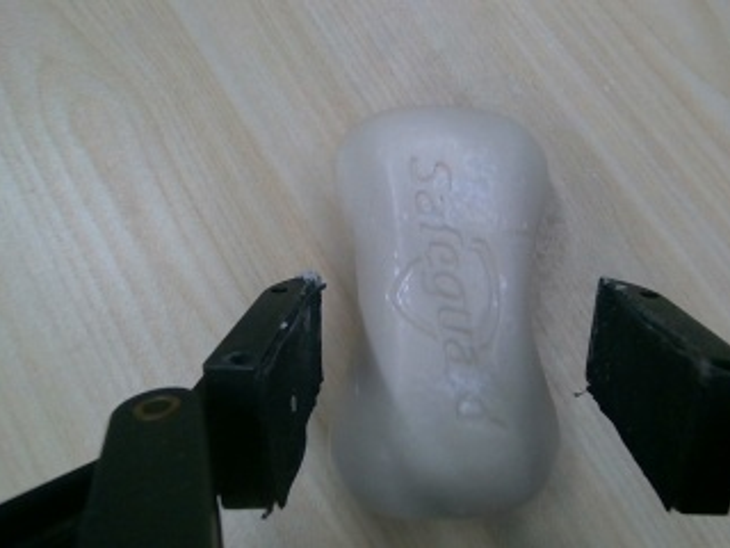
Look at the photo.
Operator: Find the real distance, not the image one, between the spot at pixel (548, 110) and the white soap @ (443, 309). (in m) Reply in plain English.
Robot: distance from the spot at pixel (548, 110) to the white soap @ (443, 309) is roughly 0.076 m
Operator: Find the real distance, not the image one, between the spot at pixel (573, 421) and the spot at pixel (245, 222). (in m) Reply in plain English.
Robot: distance from the spot at pixel (573, 421) to the spot at pixel (245, 222) is roughly 0.100 m
Operator: Find the real distance, not the image one, between the spot at pixel (138, 110) and the spot at pixel (461, 425). (in m) Reply in plain English.
Robot: distance from the spot at pixel (138, 110) to the spot at pixel (461, 425) is roughly 0.116 m
Operator: Find the real distance, not the image one, between the spot at pixel (179, 334) and the spot at pixel (258, 320). (in m) Reply in plain English.
Robot: distance from the spot at pixel (179, 334) to the spot at pixel (258, 320) is roughly 0.057 m
